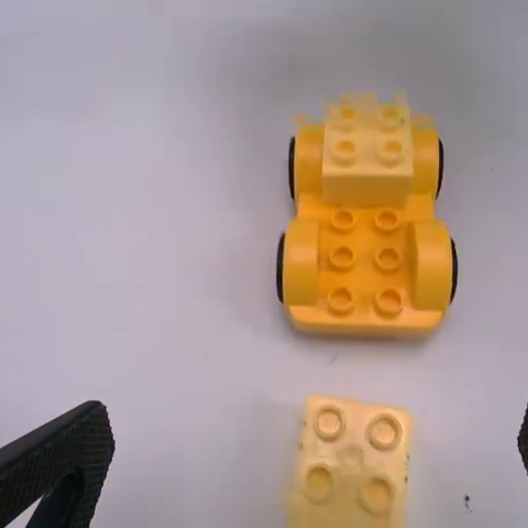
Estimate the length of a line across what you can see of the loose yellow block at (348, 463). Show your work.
Physical size ≈ 3.2 cm
Edges: (297, 461), (409, 467)
Size in pixels = √((409 - 297)² + (467 - 461)²) = 112 px
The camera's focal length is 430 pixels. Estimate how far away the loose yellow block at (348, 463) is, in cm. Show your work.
Distance = focal length · physical size / size in pixels = 430 · 3.2 / 112 = 12.3 cm
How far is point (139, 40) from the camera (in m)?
0.256
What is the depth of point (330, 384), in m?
0.151
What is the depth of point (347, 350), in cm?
15.7
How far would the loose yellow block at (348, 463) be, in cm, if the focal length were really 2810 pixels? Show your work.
Distance = focal length · physical size / size in pixels = 2810 · 3.2 / 112 = 80.3 cm
